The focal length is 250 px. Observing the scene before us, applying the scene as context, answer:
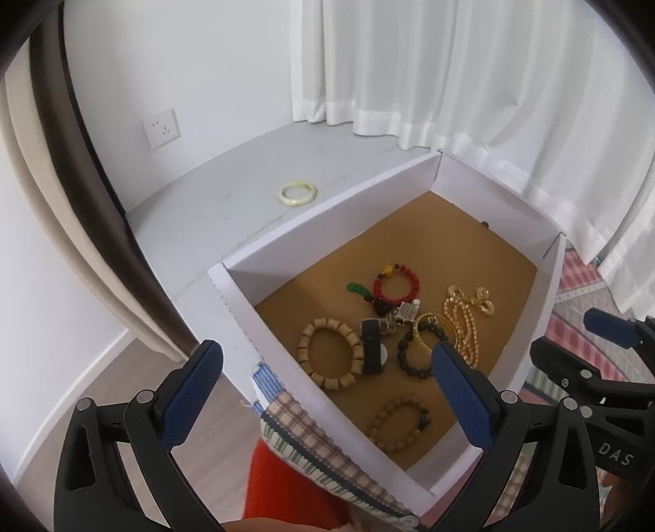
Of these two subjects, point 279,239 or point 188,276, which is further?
point 188,276

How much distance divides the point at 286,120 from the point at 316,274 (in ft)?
2.240

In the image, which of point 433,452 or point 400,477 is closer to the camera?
point 400,477

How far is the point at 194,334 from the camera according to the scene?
0.318 meters

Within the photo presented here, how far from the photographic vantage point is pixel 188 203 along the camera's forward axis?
0.516 metres

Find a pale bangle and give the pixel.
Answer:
[298, 192]

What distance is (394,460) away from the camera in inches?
8.41

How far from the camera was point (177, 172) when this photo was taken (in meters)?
0.587

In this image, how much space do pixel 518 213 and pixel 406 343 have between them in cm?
33.2

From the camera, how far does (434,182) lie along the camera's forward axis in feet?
1.597

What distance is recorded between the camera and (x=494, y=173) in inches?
19.38

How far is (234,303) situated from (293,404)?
0.423 ft

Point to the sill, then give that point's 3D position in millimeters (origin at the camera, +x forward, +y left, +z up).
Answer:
[229,205], at (497, 202, 139)

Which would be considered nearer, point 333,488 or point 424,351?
point 333,488

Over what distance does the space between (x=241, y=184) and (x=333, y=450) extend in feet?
1.811

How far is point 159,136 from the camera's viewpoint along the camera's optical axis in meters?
0.481

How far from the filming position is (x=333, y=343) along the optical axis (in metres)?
0.303

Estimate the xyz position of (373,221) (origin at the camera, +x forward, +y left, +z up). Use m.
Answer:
(0.426, -0.084, 0.085)

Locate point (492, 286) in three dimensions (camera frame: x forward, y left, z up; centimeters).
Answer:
(34.8, -27.4, -2.5)
